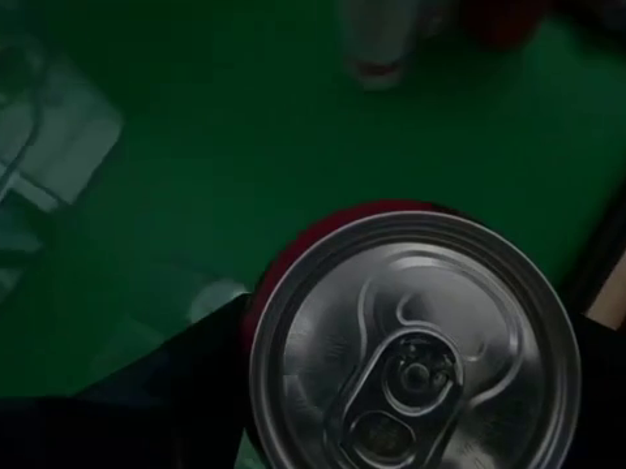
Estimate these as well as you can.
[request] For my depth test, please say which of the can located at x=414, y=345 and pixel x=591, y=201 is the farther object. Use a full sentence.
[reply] Between the can located at x=414, y=345 and pixel x=591, y=201, the object deeper in the scene is pixel x=591, y=201.
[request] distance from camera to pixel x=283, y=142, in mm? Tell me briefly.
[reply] The camera is separated from pixel x=283, y=142 by 353 millimeters.
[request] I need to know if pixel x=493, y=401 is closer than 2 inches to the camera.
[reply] no
